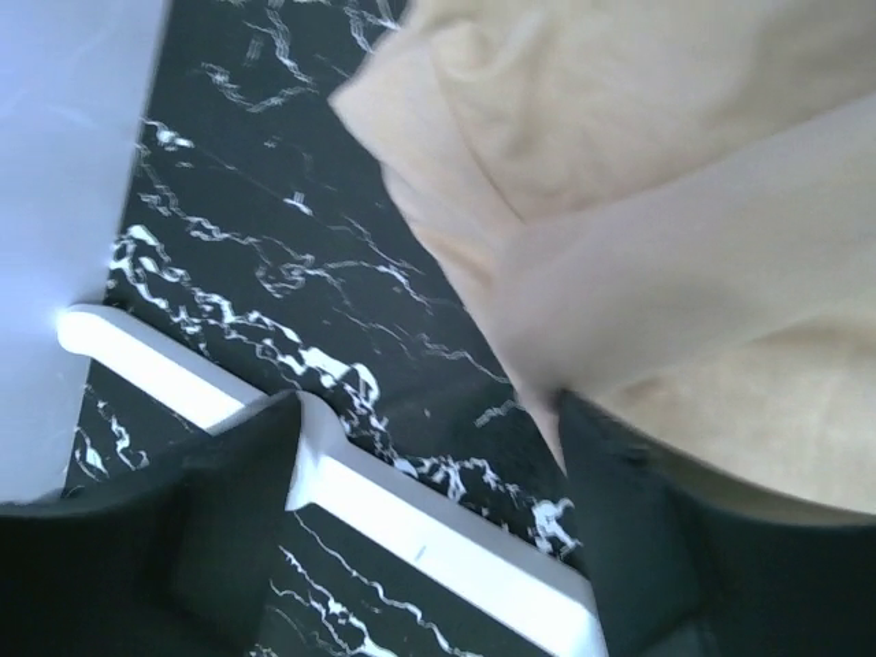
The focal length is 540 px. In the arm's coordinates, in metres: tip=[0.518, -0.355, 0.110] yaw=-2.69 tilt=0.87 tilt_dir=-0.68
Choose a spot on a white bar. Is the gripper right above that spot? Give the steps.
White bar: pixel (534, 594)
Spot straight below the gripper: (510, 368)
Gap right in the image ≈ 0.010 m
Gap up in the image ≈ -0.096 m
Image right, in the arm's axes = (cos(yaw), sin(yaw)) = (cos(-2.69), sin(-2.69)) = (-0.900, -0.436)
Image up, in the arm's axes = (-sin(yaw), cos(yaw)) = (0.436, -0.900)
Move = gap right * image right + gap up * image up = 0.010 * (-0.900, -0.436) + (-0.096) * (0.436, -0.900) = (-0.051, 0.082) m
New position = tip + move = (0.518, -0.355) + (-0.051, 0.082) = (0.467, -0.273) m
Length of the move = sqrt((-0.051)^2 + 0.082^2) = 0.097 m
Lined up (within 0.02 m)? 0.097 >= 0.02, so no
